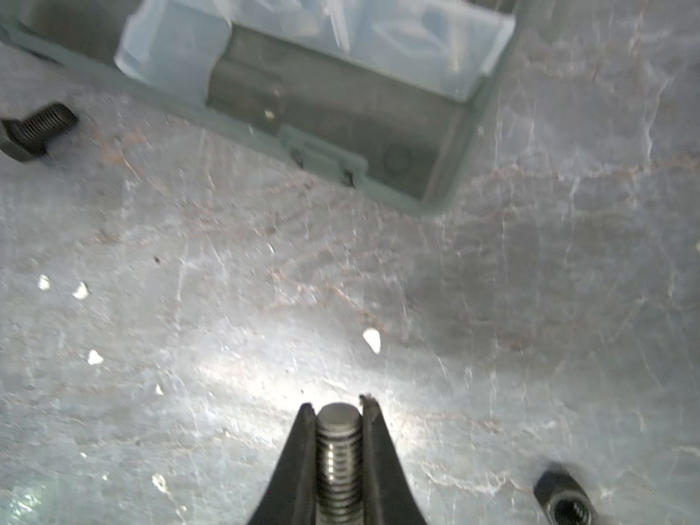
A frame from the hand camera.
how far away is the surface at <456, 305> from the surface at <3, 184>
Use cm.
30.6 cm

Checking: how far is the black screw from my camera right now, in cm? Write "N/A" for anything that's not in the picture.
17.4 cm

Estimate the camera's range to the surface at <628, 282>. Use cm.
15.1 cm

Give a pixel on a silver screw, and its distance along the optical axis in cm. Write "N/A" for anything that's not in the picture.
<339, 454>, 7.9 cm

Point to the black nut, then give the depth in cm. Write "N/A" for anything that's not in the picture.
<565, 500>, 14.7 cm

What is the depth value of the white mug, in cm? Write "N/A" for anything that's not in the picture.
N/A

